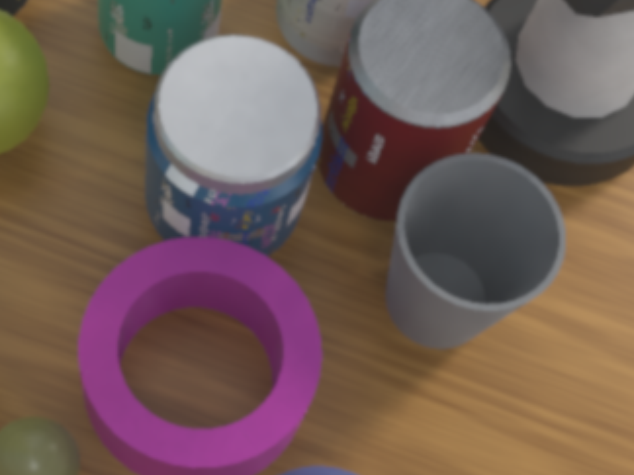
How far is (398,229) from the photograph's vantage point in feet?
1.842

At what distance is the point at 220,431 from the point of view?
553mm

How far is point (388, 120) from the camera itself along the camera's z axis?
1.861 ft

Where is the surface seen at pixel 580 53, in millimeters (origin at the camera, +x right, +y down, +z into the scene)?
(124, -87, 614)

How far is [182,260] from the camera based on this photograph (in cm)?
58.3

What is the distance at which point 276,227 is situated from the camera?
0.605 meters

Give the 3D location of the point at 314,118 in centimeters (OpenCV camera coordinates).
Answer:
(-0.2, -5.3, 56.6)

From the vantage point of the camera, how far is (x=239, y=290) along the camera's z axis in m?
0.592

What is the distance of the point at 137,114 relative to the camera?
2.180ft

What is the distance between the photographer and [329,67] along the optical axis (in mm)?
692

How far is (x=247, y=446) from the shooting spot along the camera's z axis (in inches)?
21.74
